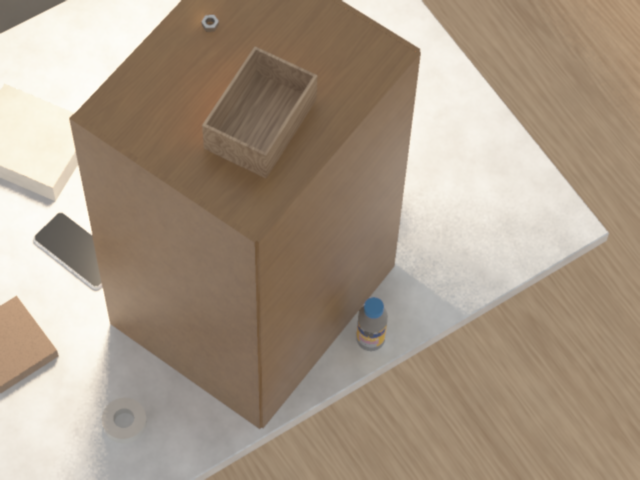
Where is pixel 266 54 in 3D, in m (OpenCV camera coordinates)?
(-0.067, -0.234, 2.285)

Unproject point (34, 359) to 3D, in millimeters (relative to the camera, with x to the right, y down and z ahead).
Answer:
(-440, 184, 2795)

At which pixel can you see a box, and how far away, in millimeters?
(35, 143), 2948 millimeters

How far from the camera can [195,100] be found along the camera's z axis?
2318 mm

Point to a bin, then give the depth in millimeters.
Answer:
(260, 112), 2308 millimeters

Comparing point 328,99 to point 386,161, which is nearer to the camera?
point 328,99

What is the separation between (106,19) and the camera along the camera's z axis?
311.8 centimetres

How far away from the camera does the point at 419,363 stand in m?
3.563

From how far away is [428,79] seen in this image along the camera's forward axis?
307.4cm

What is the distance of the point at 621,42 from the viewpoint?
392.1cm

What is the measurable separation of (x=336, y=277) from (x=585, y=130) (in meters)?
1.326

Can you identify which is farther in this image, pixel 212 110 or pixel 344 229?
pixel 344 229

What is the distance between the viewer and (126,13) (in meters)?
3.124

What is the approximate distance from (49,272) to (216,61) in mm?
683

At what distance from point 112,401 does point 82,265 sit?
24.5 centimetres

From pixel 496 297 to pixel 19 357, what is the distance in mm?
755

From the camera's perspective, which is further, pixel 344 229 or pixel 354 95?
pixel 344 229

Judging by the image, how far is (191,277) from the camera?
8.067 feet

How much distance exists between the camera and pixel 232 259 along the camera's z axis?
7.589 feet
